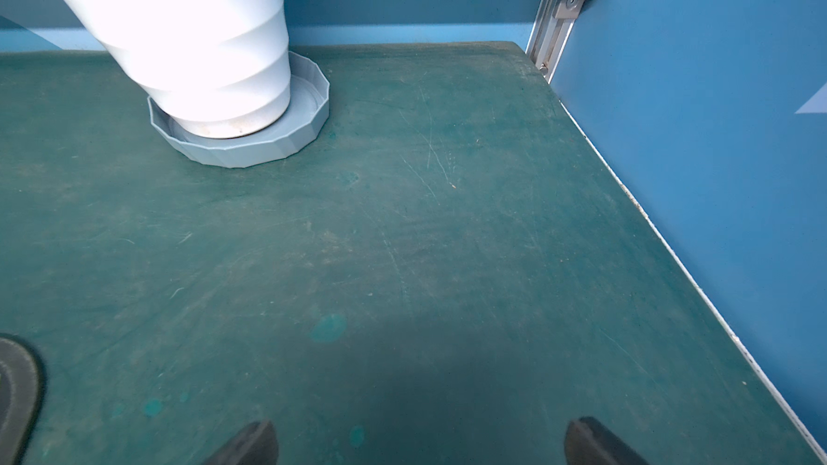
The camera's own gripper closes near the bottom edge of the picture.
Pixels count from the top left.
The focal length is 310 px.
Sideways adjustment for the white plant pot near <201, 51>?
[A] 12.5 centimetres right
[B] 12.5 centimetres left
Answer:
B
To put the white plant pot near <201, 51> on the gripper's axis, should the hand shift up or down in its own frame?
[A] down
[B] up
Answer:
B
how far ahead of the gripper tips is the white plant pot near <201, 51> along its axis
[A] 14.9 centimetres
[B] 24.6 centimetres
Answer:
A
